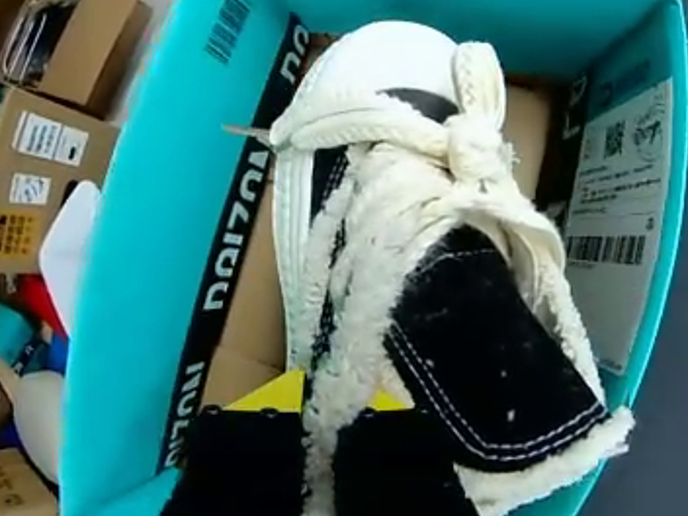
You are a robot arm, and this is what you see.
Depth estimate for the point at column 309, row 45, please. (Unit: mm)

~257 millimeters.

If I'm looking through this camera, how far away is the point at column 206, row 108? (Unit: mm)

~190 millimeters.

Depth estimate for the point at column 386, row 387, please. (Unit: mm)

~104 millimeters.

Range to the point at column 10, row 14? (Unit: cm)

~97.2 centimeters.

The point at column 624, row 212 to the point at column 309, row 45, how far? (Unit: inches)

~8.7 inches.

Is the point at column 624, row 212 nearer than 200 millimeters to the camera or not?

Yes.

